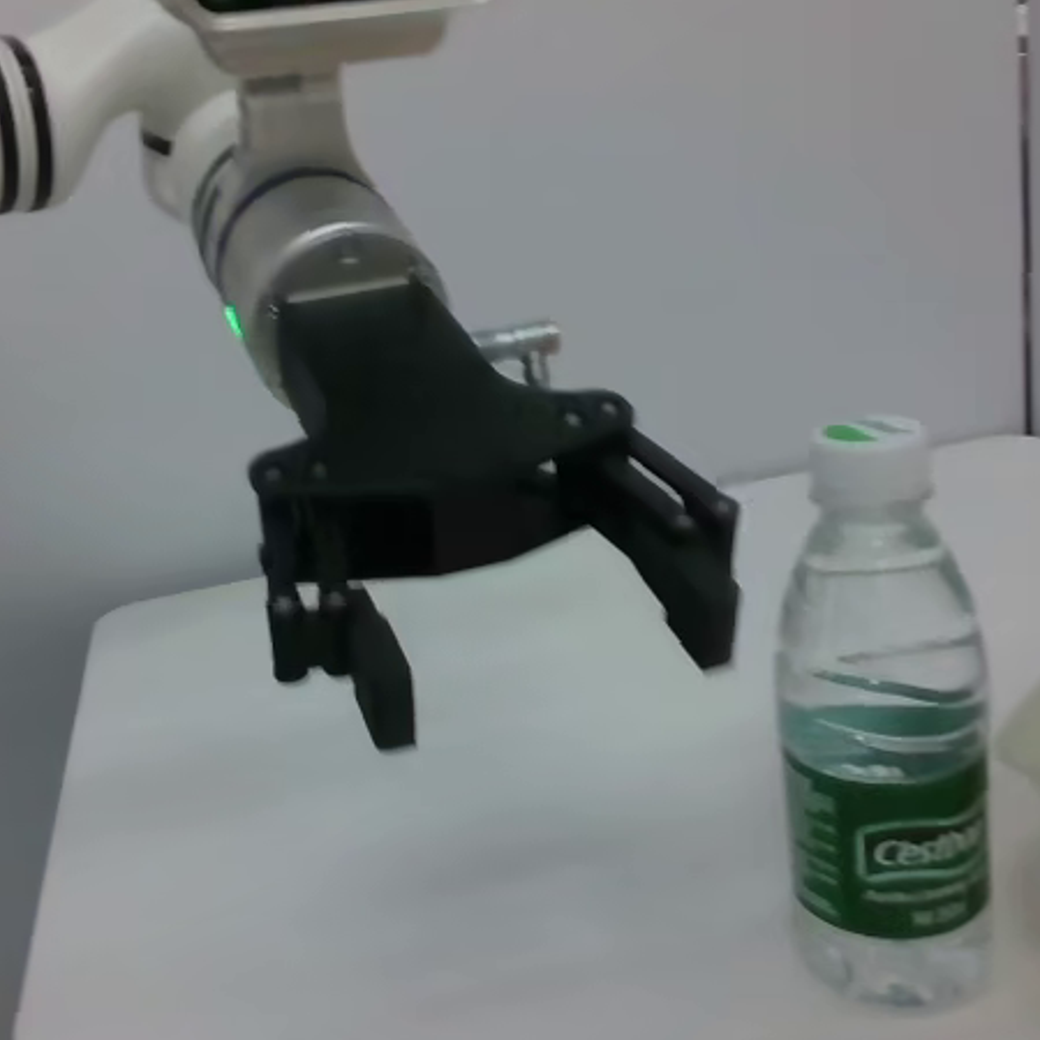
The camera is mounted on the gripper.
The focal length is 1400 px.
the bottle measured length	17.9 cm
